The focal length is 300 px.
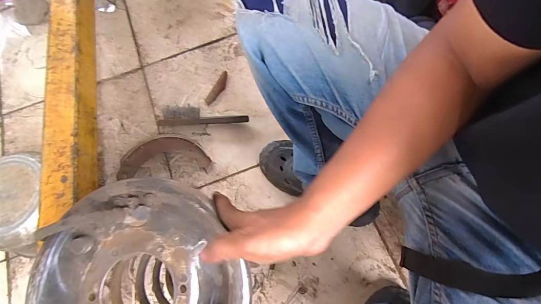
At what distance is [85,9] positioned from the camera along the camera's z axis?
0.73m

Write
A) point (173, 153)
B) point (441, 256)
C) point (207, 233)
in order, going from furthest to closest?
point (173, 153) → point (207, 233) → point (441, 256)

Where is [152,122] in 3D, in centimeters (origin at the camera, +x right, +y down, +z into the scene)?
(-30.7, -7.7, 77.3)

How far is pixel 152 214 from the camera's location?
0.37m

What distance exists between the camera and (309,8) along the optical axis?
0.36m

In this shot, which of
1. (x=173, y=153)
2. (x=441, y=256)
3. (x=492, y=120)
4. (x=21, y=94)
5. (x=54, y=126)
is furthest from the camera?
(x=21, y=94)

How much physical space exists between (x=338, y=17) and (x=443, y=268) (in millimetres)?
309

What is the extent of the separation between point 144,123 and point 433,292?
28.32 inches

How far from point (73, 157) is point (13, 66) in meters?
0.52

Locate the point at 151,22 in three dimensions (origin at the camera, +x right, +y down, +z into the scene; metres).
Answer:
(-0.354, -0.387, 0.885)

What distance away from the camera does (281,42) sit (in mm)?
382

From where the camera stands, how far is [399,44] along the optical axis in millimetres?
366

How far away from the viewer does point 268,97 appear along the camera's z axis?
19.28 inches

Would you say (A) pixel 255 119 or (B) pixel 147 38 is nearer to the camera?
(A) pixel 255 119

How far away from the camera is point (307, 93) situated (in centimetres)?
38.7

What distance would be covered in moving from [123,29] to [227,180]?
1.837 ft

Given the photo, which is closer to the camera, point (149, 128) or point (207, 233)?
point (207, 233)

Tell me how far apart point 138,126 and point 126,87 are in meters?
0.13

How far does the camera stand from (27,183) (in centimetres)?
59.6

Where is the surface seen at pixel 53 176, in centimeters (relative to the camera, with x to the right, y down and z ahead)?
(-40.7, 4.7, 55.6)

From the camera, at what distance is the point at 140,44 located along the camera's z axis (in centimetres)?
87.1

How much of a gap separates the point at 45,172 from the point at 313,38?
1.800 ft

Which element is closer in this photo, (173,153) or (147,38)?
(173,153)
